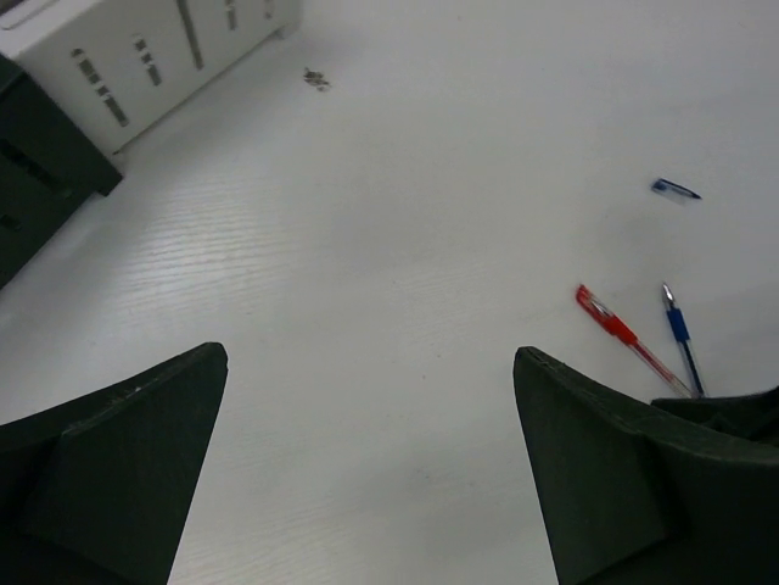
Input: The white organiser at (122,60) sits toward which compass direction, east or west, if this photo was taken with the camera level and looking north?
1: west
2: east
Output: 1
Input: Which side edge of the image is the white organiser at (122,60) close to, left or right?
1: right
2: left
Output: 2
